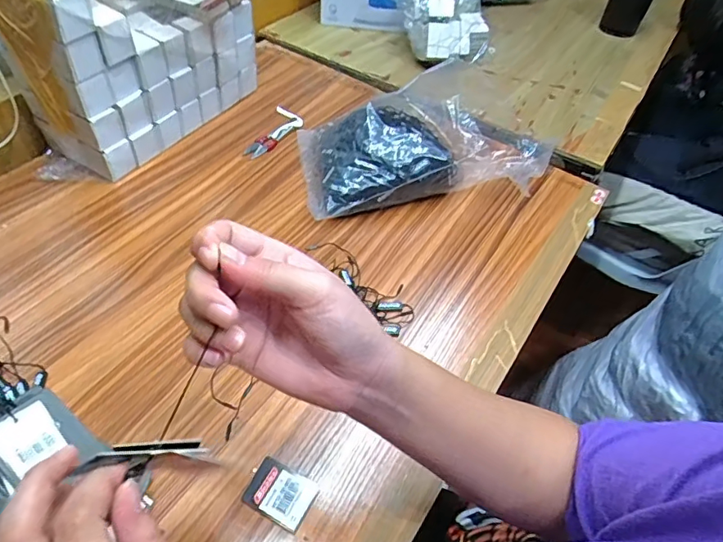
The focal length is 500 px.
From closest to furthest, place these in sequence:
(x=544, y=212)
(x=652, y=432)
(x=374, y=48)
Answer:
1. (x=652, y=432)
2. (x=544, y=212)
3. (x=374, y=48)

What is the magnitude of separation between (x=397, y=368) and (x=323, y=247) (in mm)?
309

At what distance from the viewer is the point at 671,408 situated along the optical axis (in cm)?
74.4

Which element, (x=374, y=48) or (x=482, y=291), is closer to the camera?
(x=482, y=291)

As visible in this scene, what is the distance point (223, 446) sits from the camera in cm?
42.0

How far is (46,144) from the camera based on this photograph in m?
0.64

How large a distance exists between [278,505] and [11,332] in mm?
304

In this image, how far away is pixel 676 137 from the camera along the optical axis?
1.17 metres

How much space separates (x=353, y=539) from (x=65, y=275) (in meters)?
0.39

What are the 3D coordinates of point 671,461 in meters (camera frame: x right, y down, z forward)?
(0.173, 0.106, 0.287)

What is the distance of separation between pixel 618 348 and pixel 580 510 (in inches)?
25.22

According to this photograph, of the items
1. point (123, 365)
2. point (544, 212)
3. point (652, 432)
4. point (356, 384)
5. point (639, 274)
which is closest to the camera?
point (356, 384)

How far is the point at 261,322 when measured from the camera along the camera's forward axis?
27.0 centimetres

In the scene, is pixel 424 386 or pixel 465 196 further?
pixel 465 196

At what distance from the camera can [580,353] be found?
1182mm

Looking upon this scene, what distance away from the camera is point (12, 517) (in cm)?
18.3

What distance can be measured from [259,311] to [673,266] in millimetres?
1232

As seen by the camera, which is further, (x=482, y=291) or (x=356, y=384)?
(x=482, y=291)

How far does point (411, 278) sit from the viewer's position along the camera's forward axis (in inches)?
21.91

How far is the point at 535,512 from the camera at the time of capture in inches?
13.49

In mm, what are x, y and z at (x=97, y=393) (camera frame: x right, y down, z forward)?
(-235, 108, 440)

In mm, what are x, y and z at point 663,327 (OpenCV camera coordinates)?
(461, 87, 784)

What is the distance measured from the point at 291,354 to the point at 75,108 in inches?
17.62
